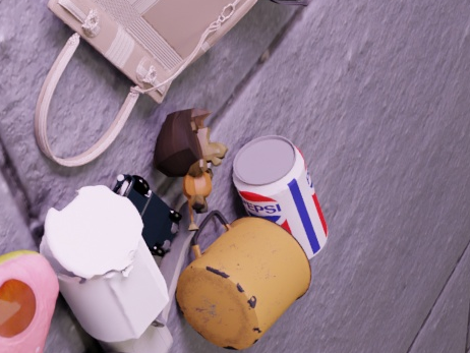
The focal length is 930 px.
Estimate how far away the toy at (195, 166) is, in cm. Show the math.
Opposite edges: (199, 108), (192, 229)
Physical span ~ 10.0 cm
Apparent span = sqrt((199 - 192)**2 + (229 - 108)**2) = 121 px
Distance from the camera = focal length * physical span / apparent span = 930 * 10.0 / 121 = 76.9 cm
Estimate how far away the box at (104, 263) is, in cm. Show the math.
Opposite edges: (74, 198), (140, 337)
Physical span ~ 11.5 cm
Apparent span = sqrt((140 - 74)**2 + (337 - 198)**2) = 154 px
Distance from the camera = focal length * physical span / apparent span = 930 * 11.5 / 154 = 69.4 cm
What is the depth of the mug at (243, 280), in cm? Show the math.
Opposite edges: (189, 325), (284, 229)
Physical span ~ 13.0 cm
Apparent span = sqrt((284 - 189)**2 + (325 - 229)**2) = 135 px
Distance from the camera = focal length * physical span / apparent span = 930 * 13.0 / 135 = 89.6 cm
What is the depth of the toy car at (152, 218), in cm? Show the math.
Opposite edges: (119, 174), (168, 252)
Physical span ~ 7.6 cm
Apparent span = sqrt((168 - 119)**2 + (252 - 174)**2) = 92 px
Distance from the camera = focal length * physical span / apparent span = 930 * 7.6 / 92 = 76.8 cm
